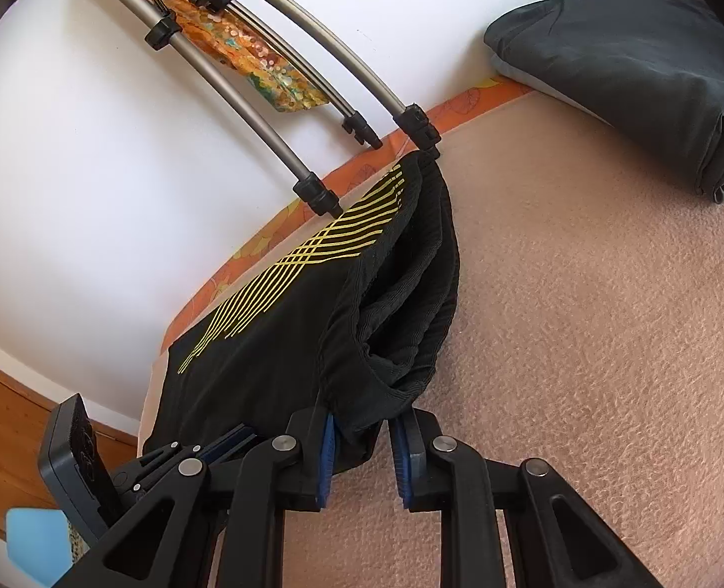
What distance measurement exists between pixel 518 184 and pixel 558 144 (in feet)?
0.16

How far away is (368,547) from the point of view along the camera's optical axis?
112mm

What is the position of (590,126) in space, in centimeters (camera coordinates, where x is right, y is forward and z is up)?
(16.1, 14.6, 11.9)

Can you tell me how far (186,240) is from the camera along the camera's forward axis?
1.366ft

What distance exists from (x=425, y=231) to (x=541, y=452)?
0.12 meters

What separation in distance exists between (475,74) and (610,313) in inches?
11.45

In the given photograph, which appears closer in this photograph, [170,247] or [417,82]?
[417,82]

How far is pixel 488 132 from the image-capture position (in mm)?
211

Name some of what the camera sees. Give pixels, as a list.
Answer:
- bunched ribbed waistband (406,316)

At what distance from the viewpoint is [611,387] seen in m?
0.09

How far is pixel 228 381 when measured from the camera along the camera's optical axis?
0.784 feet

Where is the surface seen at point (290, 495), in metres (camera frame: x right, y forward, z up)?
(-0.017, 0.060, -0.048)

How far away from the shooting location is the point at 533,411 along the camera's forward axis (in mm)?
107

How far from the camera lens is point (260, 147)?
32.0 centimetres

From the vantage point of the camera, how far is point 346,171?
1.070 feet

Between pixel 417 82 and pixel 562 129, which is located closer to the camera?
pixel 562 129

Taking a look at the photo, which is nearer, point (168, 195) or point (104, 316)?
point (168, 195)

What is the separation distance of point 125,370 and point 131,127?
842 mm
